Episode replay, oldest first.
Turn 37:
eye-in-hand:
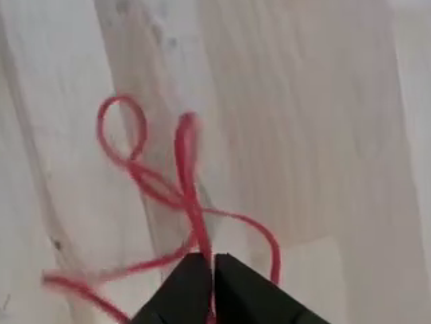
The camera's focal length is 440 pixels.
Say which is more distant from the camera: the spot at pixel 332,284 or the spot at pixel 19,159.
the spot at pixel 332,284
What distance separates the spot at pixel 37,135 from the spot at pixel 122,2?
0.075 m
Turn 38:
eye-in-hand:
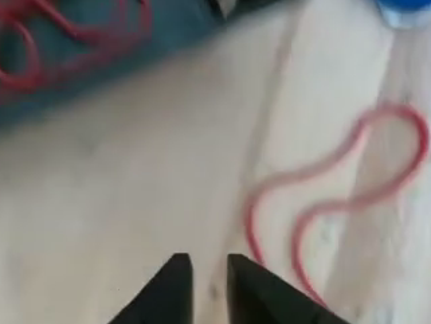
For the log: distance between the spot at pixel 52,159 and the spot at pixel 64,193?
0.015 m
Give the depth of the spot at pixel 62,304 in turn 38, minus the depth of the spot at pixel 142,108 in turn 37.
-0.044 m
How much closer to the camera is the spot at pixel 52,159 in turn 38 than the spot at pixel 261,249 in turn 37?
0.057 m
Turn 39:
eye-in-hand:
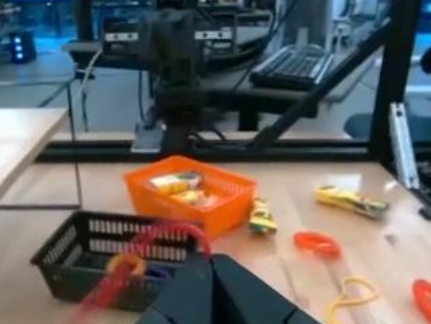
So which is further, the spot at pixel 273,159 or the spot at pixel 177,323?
the spot at pixel 273,159
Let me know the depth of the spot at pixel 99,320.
0.408 m
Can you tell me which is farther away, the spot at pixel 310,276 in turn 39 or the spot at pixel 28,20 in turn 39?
the spot at pixel 28,20 in turn 39
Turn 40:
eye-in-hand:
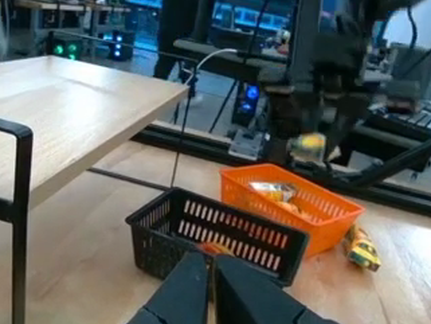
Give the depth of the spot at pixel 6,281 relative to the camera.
0.354 m
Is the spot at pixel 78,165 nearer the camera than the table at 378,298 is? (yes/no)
yes
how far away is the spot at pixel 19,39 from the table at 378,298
3.690 m
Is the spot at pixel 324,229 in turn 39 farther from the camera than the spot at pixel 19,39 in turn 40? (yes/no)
no
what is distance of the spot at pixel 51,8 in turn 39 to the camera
4.180 m
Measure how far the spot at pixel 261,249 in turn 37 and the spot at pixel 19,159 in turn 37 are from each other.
0.131 m
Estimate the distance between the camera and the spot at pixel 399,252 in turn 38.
0.204 m
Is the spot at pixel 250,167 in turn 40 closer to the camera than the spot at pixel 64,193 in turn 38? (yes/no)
no
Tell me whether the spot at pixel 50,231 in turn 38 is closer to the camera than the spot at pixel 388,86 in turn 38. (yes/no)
yes
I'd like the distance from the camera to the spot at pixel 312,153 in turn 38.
0.199 m
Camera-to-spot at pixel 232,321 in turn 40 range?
0.085 m
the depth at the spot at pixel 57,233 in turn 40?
0.445 m
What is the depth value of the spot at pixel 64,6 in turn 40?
3.545 m
